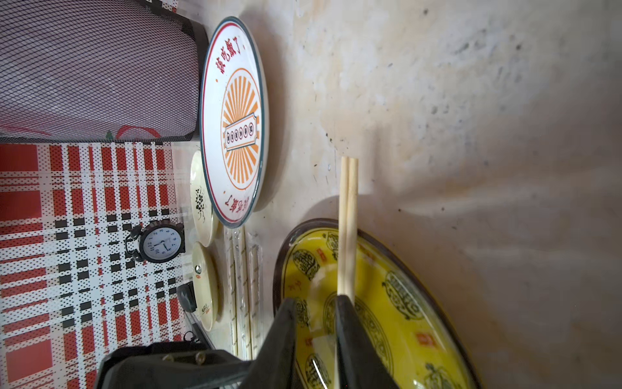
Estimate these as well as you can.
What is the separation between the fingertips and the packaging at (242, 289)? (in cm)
roughly 22.8 cm

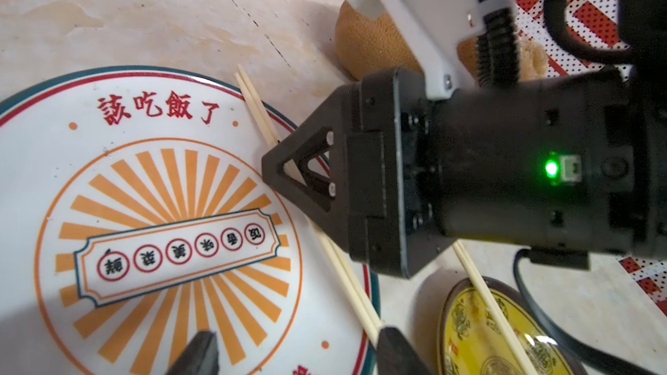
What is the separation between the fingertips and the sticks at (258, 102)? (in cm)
roughly 15.4 cm

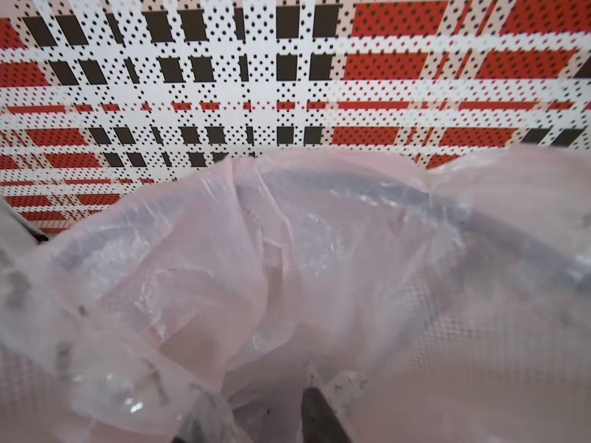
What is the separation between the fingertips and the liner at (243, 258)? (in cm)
roughly 6.4 cm

